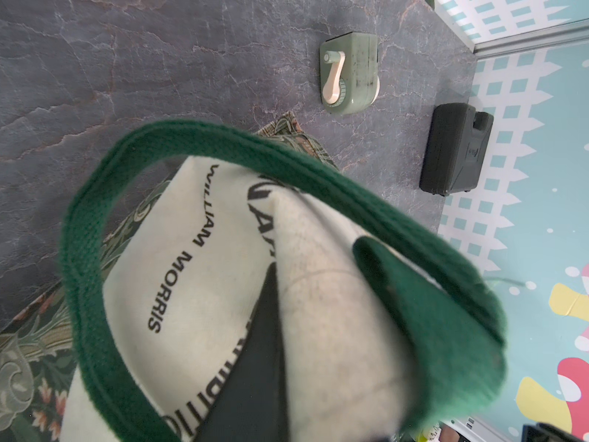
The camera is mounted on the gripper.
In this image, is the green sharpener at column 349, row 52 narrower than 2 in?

no

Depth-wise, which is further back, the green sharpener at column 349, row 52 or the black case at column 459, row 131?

black case

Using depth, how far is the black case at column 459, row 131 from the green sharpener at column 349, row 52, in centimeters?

40.7

